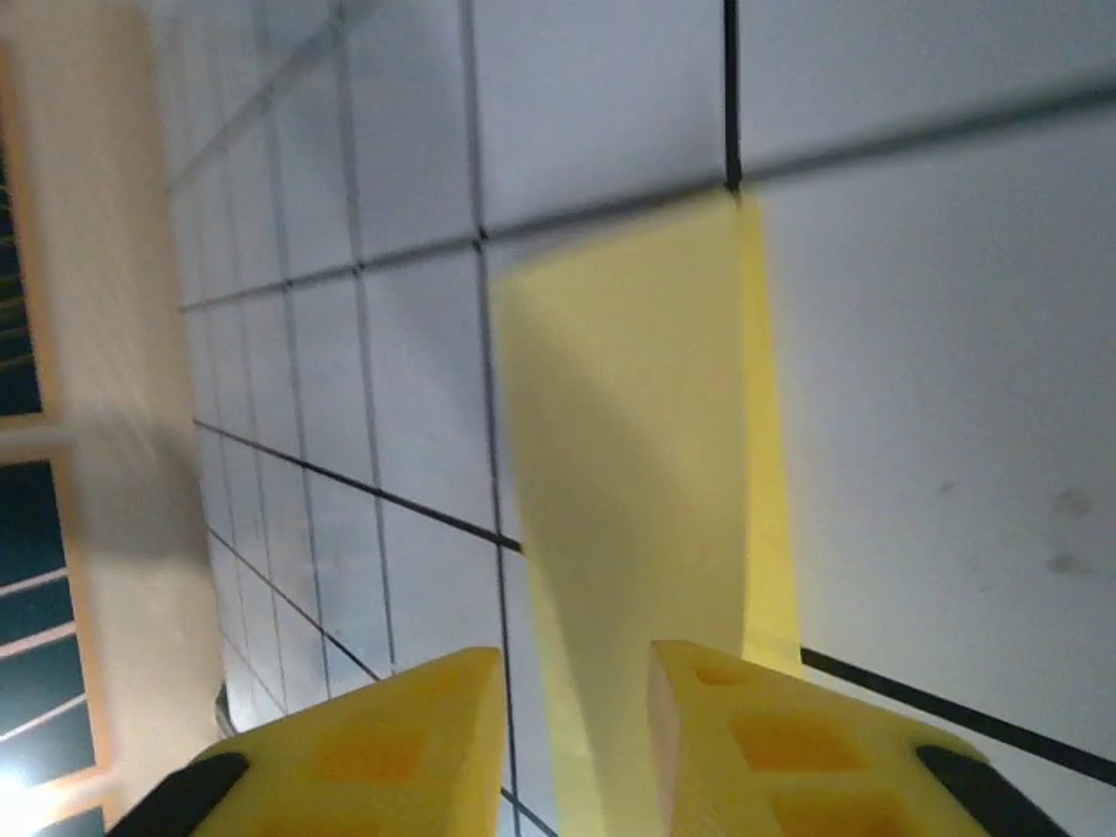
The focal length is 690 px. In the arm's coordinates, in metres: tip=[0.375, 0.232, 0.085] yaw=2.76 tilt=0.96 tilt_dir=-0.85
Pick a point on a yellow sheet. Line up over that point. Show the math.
Yellow sheet: pixel (637, 356)
Where the gripper would land: (847, 577)
Error right in the image ~ -0.055 m
Error up in the image ~ 0.045 m
Image right, in the arm's axes = (cos(yaw), sin(yaw)) = (cos(2.76), sin(2.76)) = (-0.928, 0.372)
Image up, in the arm's axes = (-sin(yaw), cos(yaw)) = (-0.372, -0.928)
Move = error right * image right + error up * image up = -0.055 * (-0.928, 0.372) + 0.045 * (-0.372, -0.928) = (0.034, -0.062) m
Target = tip + move = (0.375, 0.232) + (0.034, -0.062) = (0.409, 0.170) m
Length of the move = sqrt(0.034**2 + (-0.062)**2) = 0.071 m
Lined up already (within 0.02 m)? 0.071 >= 0.02, so no
